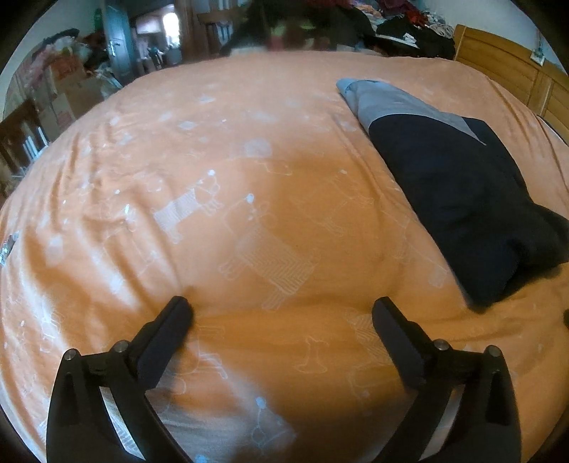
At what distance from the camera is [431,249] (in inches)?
4.56

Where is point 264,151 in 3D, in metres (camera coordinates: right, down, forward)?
(-0.014, -0.072, 0.172)

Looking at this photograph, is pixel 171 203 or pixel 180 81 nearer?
pixel 171 203

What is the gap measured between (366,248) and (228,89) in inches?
14.39

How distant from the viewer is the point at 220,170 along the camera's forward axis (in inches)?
6.13

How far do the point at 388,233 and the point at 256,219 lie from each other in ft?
0.26

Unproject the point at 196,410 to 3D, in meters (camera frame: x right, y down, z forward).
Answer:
(-0.038, 0.076, 0.069)

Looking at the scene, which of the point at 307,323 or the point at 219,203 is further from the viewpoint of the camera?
the point at 219,203

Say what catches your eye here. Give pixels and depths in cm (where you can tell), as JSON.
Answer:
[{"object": "wooden headboard", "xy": [512, 71]}, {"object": "orange bedspread", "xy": [221, 199], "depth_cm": 13.6}, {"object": "folded dark navy garment", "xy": [458, 199], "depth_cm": 11.9}]

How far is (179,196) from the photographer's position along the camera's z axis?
140mm

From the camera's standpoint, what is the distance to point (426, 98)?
1.167ft

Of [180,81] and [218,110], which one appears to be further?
[180,81]

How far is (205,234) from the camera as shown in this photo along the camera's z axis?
12.1 centimetres

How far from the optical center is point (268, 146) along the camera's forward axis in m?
0.18

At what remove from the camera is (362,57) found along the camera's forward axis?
2.184 feet

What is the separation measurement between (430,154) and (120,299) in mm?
252

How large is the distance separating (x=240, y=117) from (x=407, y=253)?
22.8cm

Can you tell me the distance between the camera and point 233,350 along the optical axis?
8.8 centimetres
